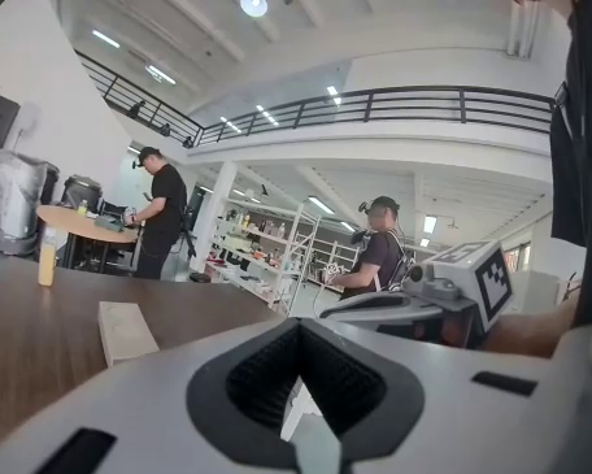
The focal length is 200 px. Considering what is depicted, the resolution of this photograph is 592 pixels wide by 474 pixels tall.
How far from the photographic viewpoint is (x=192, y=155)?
4.458 meters

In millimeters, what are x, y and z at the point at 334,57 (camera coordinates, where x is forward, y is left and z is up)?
(3008, -787, 3587)

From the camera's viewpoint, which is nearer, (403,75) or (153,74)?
(403,75)

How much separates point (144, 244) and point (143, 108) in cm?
529.2

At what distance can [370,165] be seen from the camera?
2.180 m

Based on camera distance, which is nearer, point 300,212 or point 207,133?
point 300,212

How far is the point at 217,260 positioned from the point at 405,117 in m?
3.874

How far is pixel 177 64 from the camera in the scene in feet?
15.289

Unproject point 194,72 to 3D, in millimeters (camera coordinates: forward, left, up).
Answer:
(5041, 3588, 5705)

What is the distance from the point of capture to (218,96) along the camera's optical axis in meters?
4.986

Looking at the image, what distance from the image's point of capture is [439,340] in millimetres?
147

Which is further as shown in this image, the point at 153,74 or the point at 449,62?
the point at 153,74

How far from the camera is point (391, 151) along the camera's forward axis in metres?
1.922

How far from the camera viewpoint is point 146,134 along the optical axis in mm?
3802

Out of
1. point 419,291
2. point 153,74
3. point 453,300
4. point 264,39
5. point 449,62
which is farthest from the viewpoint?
point 153,74

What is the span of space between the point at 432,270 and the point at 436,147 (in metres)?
2.194

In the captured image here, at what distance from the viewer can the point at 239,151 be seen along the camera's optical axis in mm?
3344

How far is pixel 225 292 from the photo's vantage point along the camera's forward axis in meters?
1.108

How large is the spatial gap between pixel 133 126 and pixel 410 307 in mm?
5911

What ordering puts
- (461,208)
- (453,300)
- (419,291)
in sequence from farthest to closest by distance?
1. (461,208)
2. (419,291)
3. (453,300)

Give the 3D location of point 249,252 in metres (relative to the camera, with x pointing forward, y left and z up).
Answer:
(3.247, 0.771, -0.267)

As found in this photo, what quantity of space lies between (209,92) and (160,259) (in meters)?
6.536

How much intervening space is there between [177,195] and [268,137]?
6.267ft
